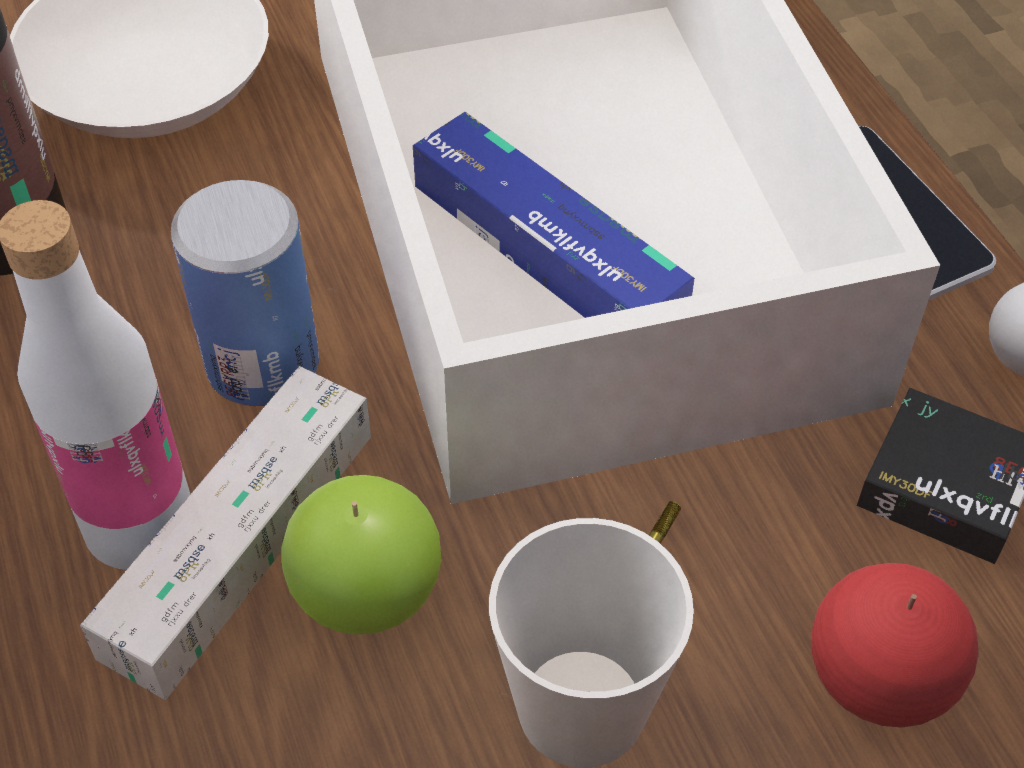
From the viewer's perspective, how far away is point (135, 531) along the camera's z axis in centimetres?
77.6

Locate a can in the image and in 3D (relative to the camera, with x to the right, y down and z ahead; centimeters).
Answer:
(246, 288), at (-13.7, -4.9, 78.5)

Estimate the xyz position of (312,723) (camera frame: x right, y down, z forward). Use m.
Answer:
(-0.098, 0.167, 0.750)

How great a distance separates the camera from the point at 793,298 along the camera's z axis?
764 mm

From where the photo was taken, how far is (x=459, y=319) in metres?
0.91

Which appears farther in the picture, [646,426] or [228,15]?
[228,15]

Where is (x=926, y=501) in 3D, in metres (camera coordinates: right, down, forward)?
(0.218, 0.062, 0.800)

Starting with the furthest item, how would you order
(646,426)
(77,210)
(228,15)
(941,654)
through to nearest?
(228,15) → (77,210) → (646,426) → (941,654)

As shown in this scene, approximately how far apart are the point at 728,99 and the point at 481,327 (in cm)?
24.1

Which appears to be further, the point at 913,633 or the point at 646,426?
the point at 646,426

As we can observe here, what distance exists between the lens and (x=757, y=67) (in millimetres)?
933

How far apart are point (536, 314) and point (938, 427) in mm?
241

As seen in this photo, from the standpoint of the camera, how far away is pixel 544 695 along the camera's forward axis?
0.66m

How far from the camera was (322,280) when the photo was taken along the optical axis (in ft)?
3.04

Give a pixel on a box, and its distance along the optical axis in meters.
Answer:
(542, 222), 0.902 meters

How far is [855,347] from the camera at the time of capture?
2.670 ft

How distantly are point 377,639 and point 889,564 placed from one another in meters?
0.26

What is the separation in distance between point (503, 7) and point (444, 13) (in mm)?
42

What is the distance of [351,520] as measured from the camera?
735 millimetres
